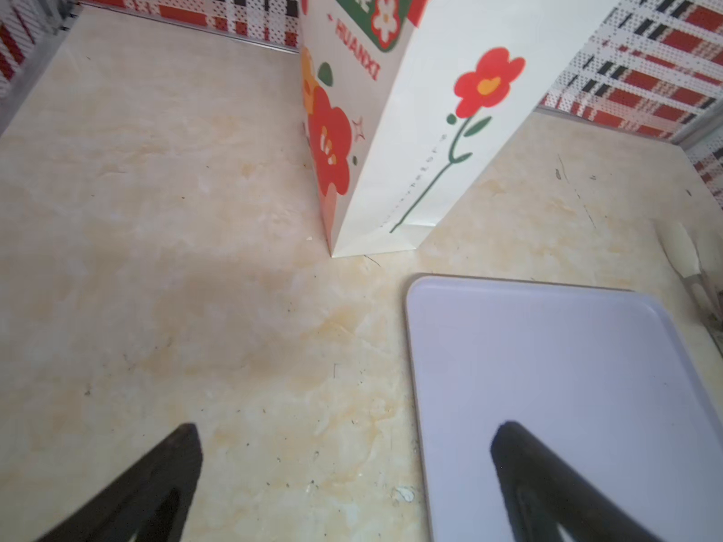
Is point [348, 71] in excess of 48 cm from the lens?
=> No.
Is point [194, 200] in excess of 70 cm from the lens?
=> No.
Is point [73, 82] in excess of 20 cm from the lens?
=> Yes.
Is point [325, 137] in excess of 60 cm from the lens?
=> No.
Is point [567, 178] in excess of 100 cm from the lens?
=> No.
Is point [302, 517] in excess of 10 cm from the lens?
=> Yes.
